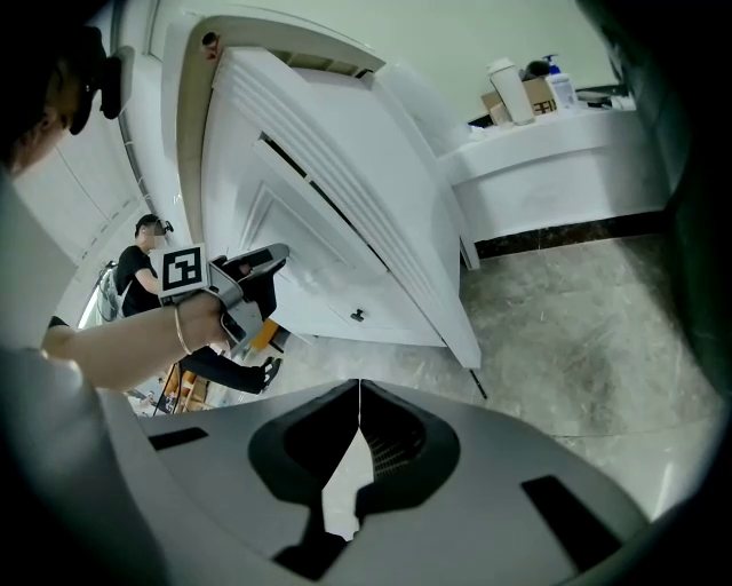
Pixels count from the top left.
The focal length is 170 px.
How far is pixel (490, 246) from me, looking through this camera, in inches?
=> Depth: 22.3 in.
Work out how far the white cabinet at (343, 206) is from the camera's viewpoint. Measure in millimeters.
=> 175 mm.
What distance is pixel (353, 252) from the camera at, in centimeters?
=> The camera is 22.7 cm from pixel (353, 252).
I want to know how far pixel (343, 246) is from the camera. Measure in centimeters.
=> Maybe 22.4 cm.
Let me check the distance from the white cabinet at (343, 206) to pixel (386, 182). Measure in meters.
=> 0.052 m or so.
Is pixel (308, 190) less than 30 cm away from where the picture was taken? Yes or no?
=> yes
